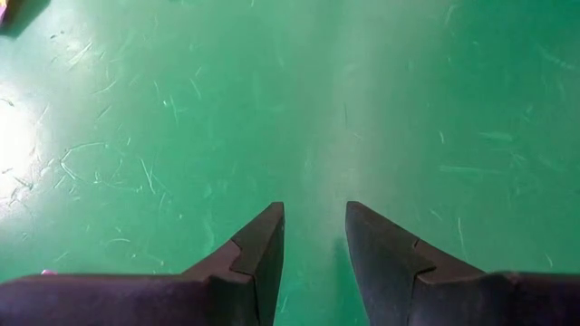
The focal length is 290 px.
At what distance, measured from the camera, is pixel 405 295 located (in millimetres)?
63

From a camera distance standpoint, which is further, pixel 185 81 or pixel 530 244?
pixel 185 81

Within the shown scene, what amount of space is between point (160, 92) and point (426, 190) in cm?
15.8

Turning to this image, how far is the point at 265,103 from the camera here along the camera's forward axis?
0.545 feet

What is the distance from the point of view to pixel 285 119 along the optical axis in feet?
0.528

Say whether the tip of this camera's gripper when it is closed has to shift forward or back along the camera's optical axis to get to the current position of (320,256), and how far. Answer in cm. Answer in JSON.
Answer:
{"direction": "forward", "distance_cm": 2.3}

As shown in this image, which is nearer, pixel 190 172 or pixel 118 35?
pixel 190 172

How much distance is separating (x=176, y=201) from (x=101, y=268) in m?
0.046

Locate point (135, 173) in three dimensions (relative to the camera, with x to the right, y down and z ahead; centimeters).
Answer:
(-8.4, 0.4, 15.7)

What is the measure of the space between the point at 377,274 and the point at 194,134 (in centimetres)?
12.4

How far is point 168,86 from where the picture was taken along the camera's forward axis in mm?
177

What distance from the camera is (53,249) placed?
14.5cm

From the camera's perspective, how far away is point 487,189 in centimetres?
13.7

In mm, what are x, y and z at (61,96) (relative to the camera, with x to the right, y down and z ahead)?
(-144, -44, 181)

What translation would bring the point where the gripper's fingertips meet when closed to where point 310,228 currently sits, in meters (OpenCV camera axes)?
(-0.002, 0.010, 0.028)

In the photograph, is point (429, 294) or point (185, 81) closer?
point (429, 294)

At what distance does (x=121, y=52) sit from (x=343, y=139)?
6.13 inches

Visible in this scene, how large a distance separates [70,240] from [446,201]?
18.5 cm

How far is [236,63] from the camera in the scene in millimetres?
179

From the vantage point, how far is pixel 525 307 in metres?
0.036

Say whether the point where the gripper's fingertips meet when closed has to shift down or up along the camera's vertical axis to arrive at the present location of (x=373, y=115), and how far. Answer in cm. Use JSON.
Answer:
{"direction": "up", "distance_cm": 4.6}

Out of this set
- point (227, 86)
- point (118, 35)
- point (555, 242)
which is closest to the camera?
point (555, 242)

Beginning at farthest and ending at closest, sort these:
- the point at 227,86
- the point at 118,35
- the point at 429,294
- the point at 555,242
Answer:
the point at 118,35 > the point at 227,86 > the point at 555,242 > the point at 429,294

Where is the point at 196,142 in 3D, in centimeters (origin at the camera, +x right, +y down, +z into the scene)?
(-5.3, -1.3, 16.1)

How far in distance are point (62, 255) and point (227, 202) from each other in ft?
0.277

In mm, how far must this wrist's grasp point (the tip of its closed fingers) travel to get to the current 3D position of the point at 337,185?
38

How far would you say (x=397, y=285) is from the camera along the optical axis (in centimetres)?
6.7
